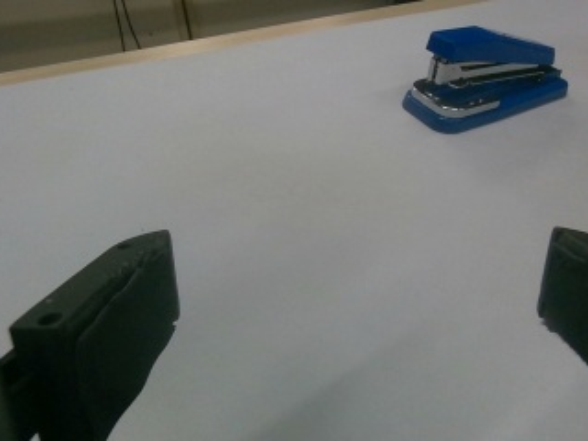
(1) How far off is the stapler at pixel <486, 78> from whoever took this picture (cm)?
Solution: ~27.9 centimetres.
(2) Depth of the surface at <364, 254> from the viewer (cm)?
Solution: ~19.7 centimetres.
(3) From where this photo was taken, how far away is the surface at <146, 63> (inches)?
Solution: ~14.6 inches.
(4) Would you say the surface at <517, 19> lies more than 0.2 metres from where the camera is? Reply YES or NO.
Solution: YES.
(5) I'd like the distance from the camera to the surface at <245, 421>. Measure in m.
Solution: ~0.143 metres.
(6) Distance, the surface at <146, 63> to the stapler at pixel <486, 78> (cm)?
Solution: ~29.1 centimetres.
